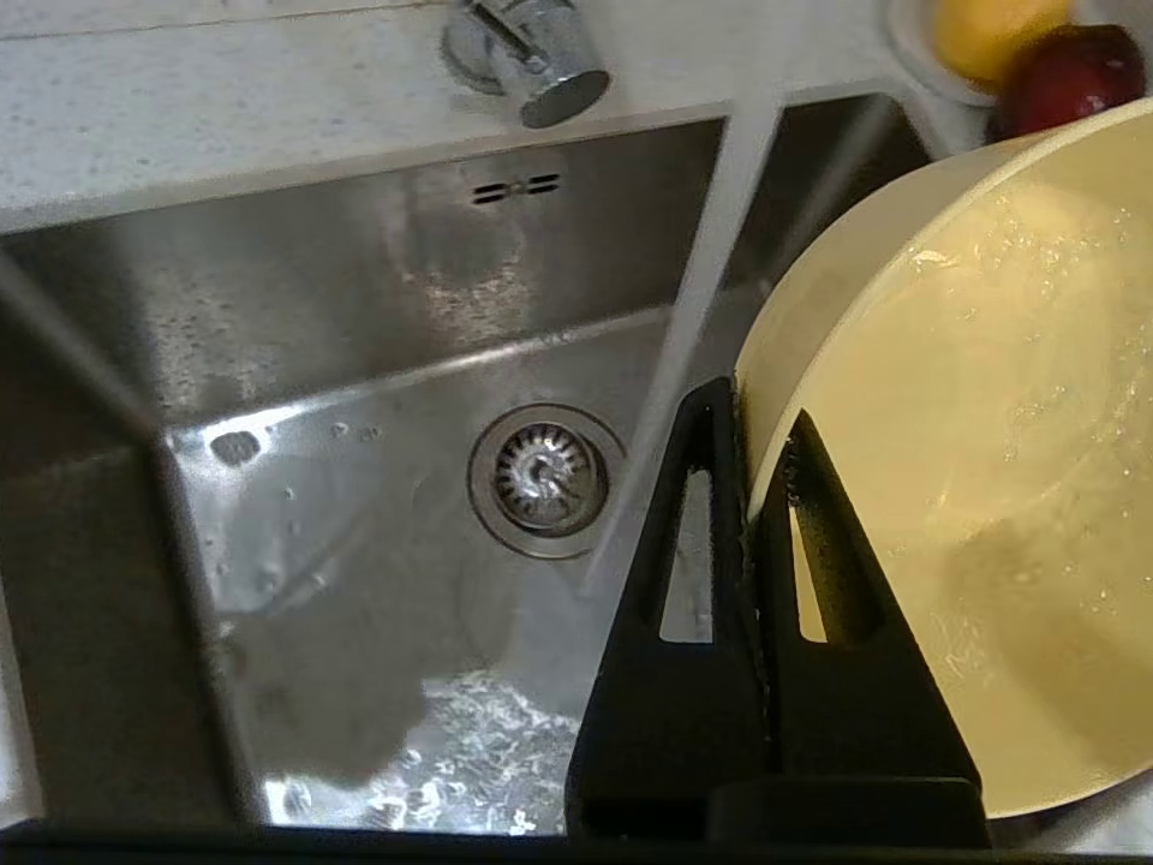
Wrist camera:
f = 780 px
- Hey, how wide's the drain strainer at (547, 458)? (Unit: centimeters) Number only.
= 10.0
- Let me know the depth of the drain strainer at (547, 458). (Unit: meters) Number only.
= 0.572
